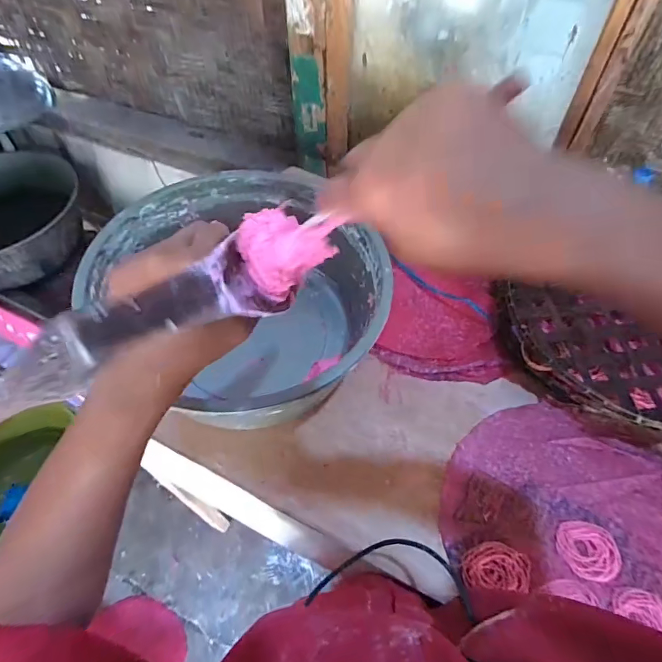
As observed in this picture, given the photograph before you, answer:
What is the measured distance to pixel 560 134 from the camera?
81.2 centimetres

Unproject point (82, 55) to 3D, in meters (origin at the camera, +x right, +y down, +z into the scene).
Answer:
(-0.737, -0.816, 1.308)

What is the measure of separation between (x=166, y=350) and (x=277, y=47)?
95.2 cm

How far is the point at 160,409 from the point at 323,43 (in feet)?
2.727

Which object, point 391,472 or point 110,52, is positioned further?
point 110,52

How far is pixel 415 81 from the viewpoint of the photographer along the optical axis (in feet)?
2.956

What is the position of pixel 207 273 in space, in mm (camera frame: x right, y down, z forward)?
(-72, -34, 259)

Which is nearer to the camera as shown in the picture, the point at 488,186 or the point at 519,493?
the point at 488,186

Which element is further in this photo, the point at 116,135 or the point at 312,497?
the point at 116,135

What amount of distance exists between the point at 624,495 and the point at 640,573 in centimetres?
9.6

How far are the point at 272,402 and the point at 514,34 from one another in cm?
75.8

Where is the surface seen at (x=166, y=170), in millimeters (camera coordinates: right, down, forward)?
(-490, -478, 1318)

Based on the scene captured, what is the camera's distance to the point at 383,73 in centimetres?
91.2

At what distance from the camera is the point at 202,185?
713 mm

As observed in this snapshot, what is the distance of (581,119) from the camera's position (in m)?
0.763

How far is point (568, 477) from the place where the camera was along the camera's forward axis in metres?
0.618

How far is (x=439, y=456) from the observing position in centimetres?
63.9

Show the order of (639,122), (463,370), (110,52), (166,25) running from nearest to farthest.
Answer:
(463,370)
(639,122)
(166,25)
(110,52)

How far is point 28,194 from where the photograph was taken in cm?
139.7

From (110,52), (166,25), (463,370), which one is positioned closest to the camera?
(463,370)

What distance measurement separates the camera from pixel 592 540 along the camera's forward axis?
0.568m

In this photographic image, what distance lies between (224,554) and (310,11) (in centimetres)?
146.9

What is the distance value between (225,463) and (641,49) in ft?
3.105
